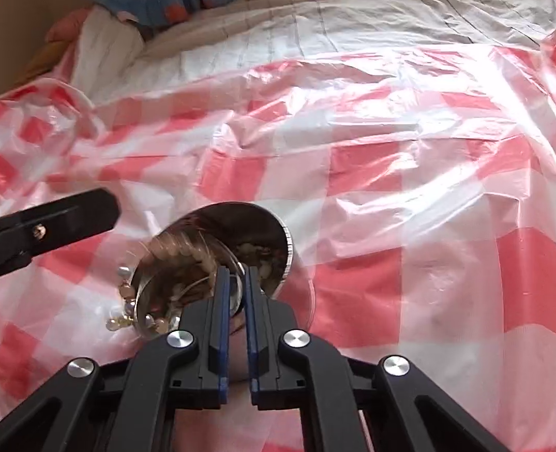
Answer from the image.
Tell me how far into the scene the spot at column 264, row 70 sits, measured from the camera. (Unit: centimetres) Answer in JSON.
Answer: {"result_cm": 37.8}
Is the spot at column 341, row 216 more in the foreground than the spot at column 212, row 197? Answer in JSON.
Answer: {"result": true}
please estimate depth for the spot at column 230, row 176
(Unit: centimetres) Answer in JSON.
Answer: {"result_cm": 27.1}
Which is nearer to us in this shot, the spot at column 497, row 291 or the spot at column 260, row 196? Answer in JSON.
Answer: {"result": "spot at column 497, row 291"}
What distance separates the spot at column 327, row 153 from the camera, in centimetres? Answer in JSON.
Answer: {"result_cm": 25.4}
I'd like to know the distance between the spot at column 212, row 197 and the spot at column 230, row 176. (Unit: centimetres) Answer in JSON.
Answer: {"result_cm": 2.7}
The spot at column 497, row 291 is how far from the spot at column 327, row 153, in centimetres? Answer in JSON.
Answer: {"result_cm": 17.0}
